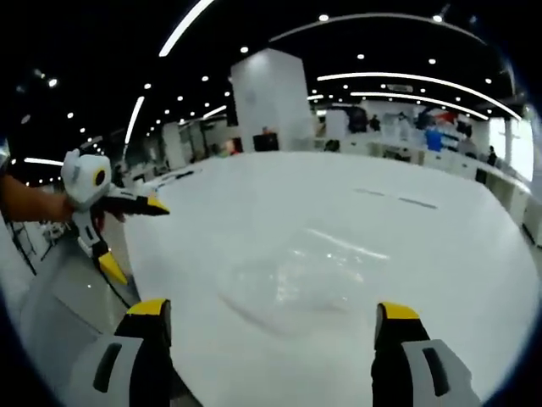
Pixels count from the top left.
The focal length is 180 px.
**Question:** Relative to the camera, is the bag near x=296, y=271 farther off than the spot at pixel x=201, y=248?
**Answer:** nope

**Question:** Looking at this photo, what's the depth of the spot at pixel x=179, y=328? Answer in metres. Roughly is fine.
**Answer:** around 0.17 metres

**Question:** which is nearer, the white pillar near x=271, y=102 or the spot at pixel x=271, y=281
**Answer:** the spot at pixel x=271, y=281

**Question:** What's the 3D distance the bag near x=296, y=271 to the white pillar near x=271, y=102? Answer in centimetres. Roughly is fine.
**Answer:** around 269 centimetres

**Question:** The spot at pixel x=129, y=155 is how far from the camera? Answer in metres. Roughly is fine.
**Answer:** around 3.46 metres

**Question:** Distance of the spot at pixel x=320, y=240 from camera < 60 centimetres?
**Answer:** yep

